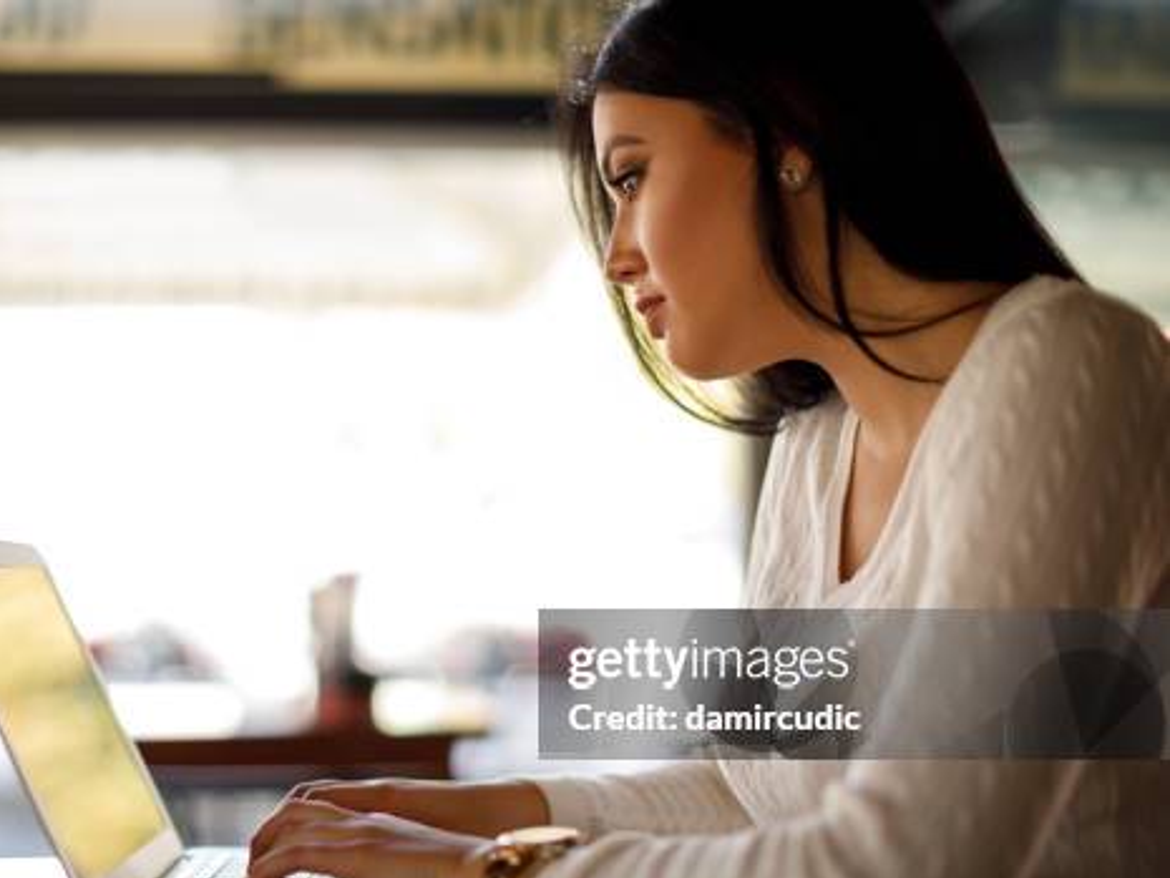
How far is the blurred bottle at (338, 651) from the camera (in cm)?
376.4
